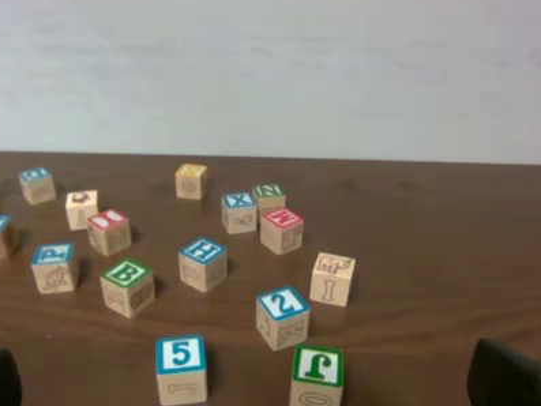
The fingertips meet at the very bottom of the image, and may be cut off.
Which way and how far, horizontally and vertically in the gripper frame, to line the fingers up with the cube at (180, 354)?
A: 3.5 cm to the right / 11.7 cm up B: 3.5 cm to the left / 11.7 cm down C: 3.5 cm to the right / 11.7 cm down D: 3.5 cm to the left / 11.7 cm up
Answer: B
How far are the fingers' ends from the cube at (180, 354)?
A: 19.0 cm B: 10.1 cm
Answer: A
